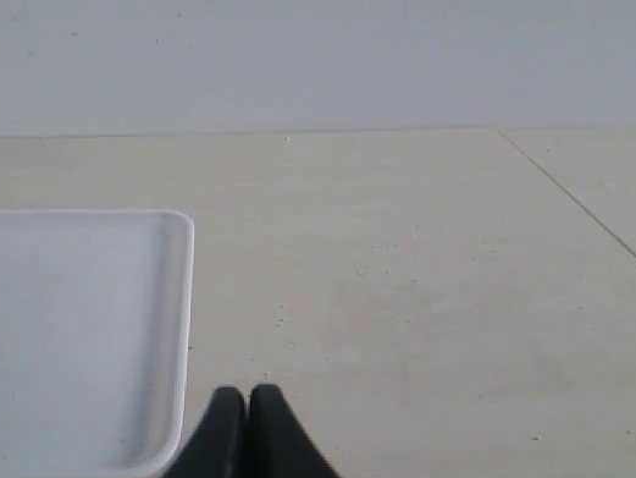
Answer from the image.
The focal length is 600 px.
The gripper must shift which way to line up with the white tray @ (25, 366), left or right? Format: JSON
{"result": "left"}
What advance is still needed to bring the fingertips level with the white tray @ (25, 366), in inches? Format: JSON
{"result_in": 9.0}
